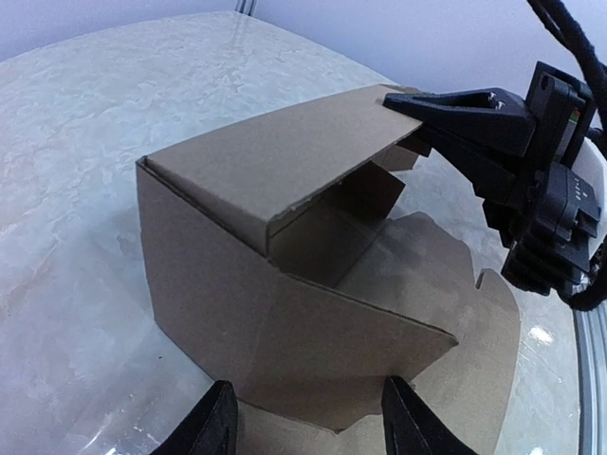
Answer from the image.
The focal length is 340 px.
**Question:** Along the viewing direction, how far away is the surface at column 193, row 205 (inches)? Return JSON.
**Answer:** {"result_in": 3.2}

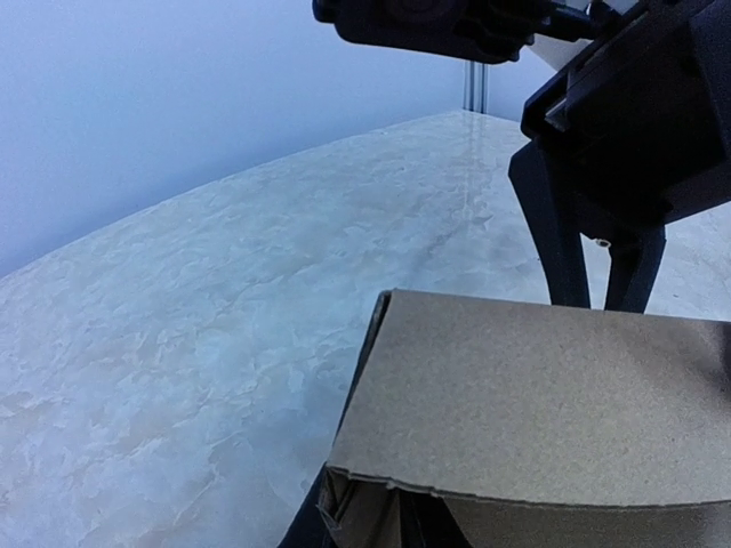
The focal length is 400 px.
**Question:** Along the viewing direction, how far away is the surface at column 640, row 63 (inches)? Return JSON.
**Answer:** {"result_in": 2.9}

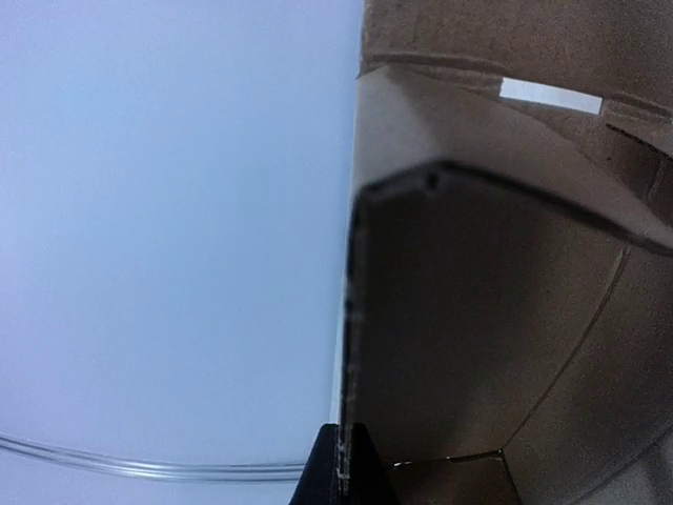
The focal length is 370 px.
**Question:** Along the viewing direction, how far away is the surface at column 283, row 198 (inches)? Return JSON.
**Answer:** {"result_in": 22.0}

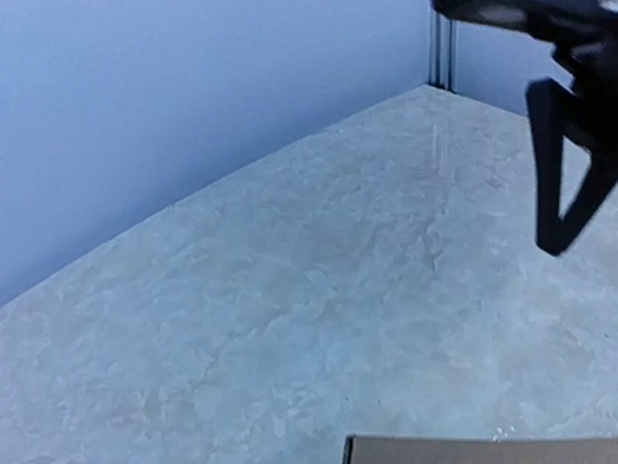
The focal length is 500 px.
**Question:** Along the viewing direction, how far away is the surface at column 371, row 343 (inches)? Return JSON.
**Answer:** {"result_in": 13.5}

